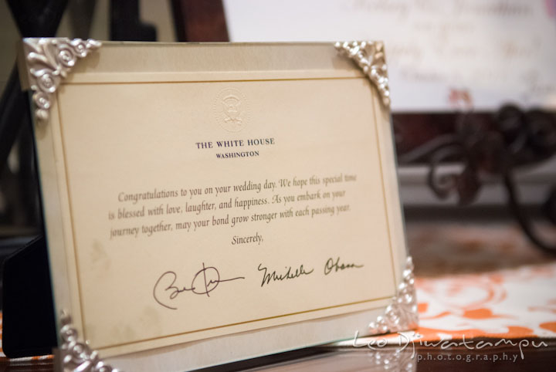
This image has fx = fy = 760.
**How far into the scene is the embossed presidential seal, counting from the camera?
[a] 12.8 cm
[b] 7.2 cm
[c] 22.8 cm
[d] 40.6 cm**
d

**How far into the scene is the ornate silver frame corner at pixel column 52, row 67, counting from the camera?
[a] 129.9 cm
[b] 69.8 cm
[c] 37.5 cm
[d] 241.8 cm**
c

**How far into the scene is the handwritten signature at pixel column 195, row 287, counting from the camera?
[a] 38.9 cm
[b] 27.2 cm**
a

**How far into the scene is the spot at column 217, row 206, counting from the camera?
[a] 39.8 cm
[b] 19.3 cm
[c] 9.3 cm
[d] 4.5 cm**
a

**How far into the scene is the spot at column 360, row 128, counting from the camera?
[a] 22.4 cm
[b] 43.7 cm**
b

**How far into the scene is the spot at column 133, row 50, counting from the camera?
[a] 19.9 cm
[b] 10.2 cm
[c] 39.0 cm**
c

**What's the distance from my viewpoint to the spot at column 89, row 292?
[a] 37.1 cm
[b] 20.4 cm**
a

